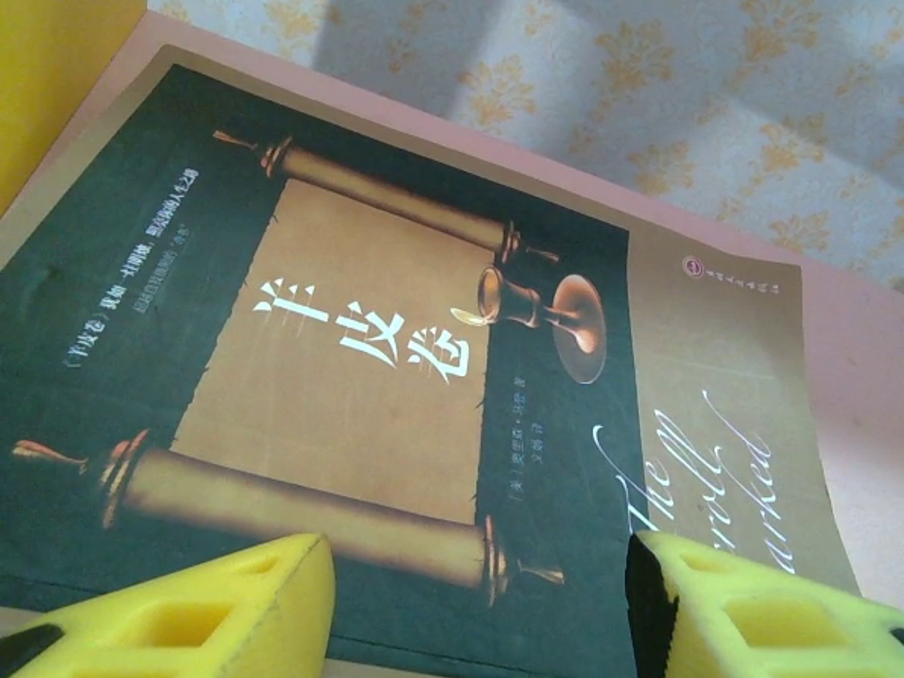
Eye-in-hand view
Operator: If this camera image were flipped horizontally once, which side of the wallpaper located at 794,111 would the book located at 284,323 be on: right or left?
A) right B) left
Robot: A
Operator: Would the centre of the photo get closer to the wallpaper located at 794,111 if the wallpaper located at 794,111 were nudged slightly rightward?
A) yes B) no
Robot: B
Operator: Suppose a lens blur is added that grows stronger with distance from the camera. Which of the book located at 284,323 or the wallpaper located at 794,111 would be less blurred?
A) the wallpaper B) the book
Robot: B
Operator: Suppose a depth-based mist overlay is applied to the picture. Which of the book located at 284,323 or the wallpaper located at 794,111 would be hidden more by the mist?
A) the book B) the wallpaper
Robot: B
